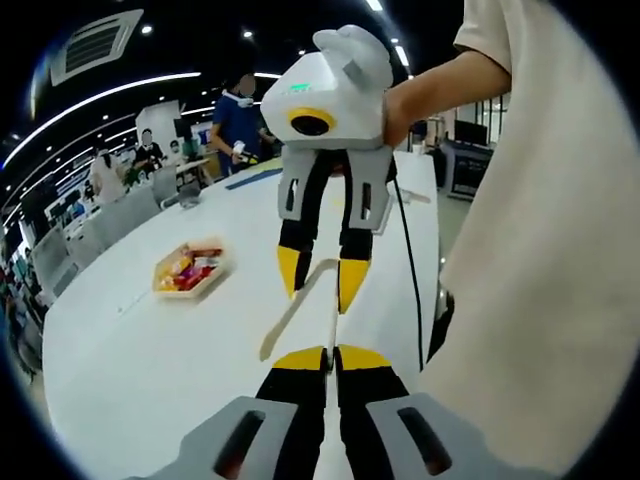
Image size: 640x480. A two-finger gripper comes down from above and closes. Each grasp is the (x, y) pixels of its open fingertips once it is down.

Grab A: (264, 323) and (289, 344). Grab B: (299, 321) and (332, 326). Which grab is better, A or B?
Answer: A

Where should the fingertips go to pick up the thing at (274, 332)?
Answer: [[265, 326], [289, 337]]

